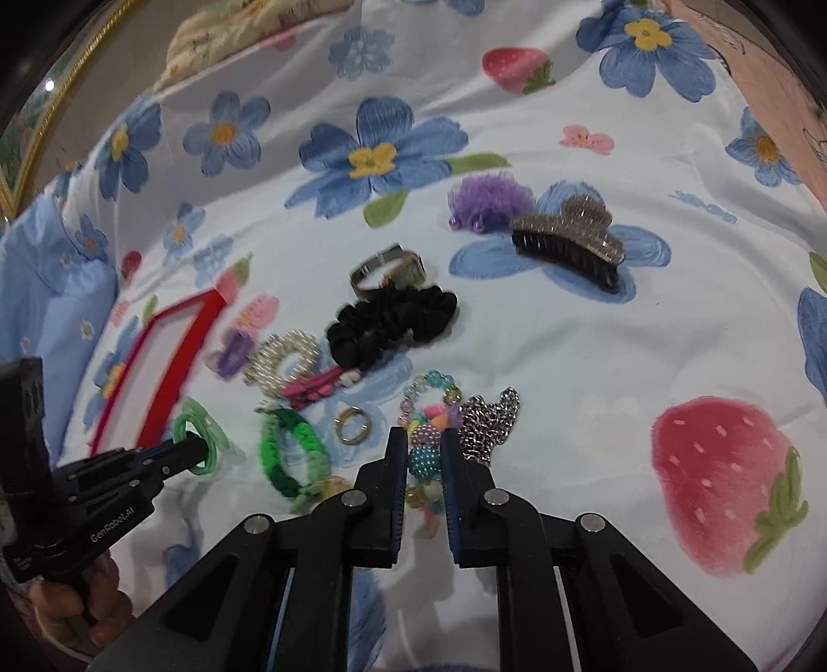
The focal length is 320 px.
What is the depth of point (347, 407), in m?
0.199
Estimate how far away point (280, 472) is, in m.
0.161
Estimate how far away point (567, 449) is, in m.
0.140
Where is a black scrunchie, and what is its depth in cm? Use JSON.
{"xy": [368, 327], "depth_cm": 21.2}
